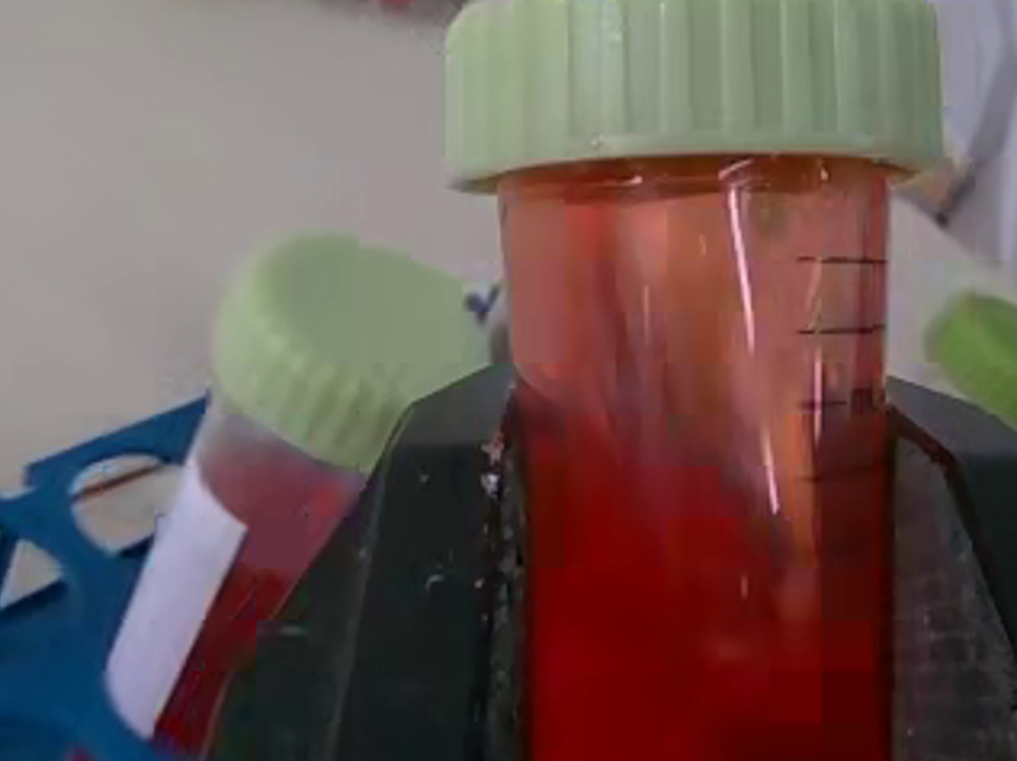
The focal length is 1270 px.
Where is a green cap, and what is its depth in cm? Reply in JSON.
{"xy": [710, 56], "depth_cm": 7.9}
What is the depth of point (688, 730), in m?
0.084
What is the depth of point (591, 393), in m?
0.086
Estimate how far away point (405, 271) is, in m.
0.173
